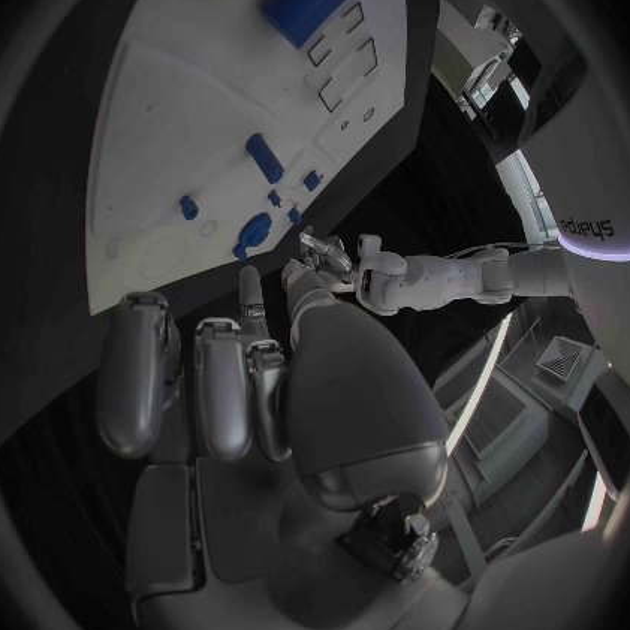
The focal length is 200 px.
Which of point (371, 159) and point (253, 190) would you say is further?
point (371, 159)

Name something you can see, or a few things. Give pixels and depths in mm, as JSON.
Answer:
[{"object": "board", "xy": [171, 123], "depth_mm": 79}]

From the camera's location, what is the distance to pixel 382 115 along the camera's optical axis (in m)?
0.265

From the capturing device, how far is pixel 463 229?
122.4 centimetres

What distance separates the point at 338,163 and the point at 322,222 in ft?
0.958

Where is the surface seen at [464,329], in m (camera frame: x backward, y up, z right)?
(-1.223, -0.084, 1.074)

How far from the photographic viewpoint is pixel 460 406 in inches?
72.57

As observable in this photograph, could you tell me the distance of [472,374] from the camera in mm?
2062

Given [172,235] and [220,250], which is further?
[220,250]

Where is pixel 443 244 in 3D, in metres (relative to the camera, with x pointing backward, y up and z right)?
(-1.294, 0.412, 0.958)

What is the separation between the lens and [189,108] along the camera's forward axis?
0.081 metres

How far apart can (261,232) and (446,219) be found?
147.9 cm

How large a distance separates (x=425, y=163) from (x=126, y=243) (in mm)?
1625

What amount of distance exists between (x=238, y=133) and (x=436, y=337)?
149.0cm

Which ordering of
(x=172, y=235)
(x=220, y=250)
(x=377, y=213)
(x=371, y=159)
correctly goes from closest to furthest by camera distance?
(x=172, y=235) < (x=220, y=250) < (x=371, y=159) < (x=377, y=213)

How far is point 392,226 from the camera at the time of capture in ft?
3.710

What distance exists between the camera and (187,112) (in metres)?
0.083

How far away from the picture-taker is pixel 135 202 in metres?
0.097
